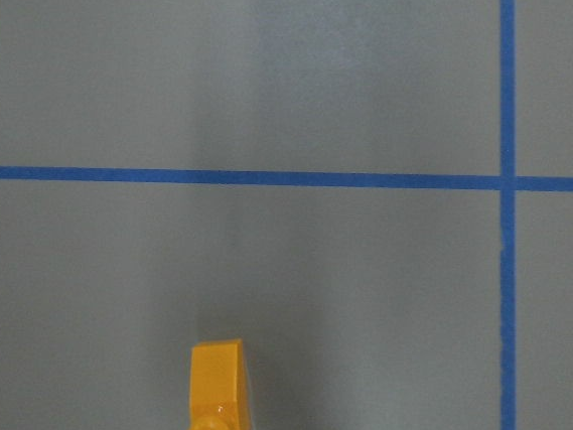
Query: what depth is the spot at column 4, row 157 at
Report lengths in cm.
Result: 35.3 cm
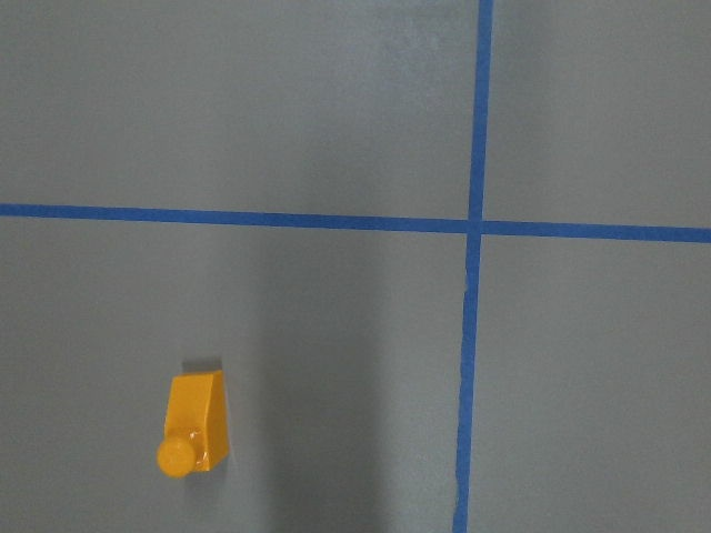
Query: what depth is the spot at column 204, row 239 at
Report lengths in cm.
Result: 39.3 cm
